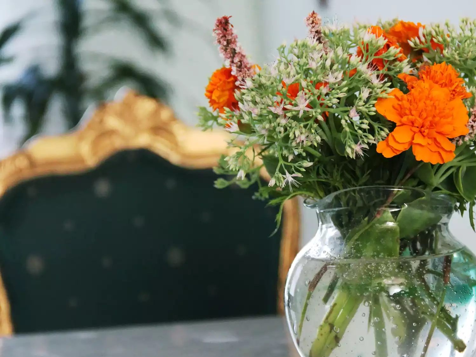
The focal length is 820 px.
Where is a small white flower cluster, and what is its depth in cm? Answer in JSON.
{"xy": [313, 102], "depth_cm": 55.4}
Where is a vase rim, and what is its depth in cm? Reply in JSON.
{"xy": [434, 197], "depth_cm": 58.3}
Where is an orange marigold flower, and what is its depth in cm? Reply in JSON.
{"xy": [423, 122], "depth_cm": 53.5}
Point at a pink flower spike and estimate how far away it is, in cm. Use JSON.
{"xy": [232, 49], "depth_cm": 57.3}
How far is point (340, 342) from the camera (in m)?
0.581
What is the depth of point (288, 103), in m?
0.551
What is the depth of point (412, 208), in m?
0.576
